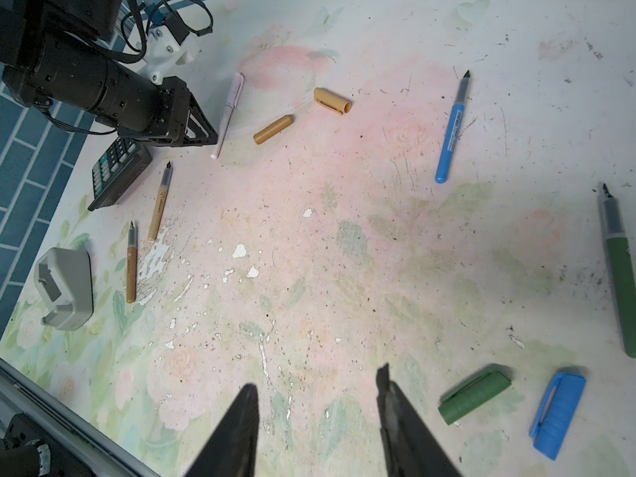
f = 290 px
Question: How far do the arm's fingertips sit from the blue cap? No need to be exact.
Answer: 0.21 meters

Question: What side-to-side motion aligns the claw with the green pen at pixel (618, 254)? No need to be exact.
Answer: Right: 0.23 meters

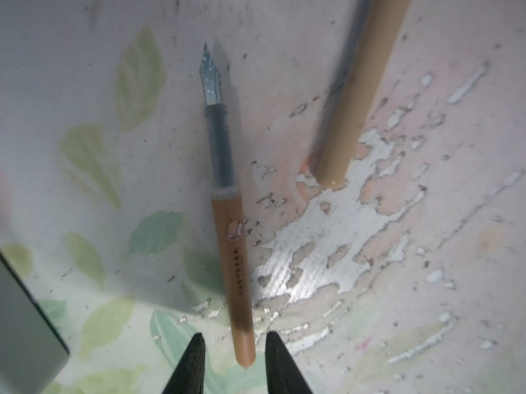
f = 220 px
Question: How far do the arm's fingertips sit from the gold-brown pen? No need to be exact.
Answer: 0.06 meters

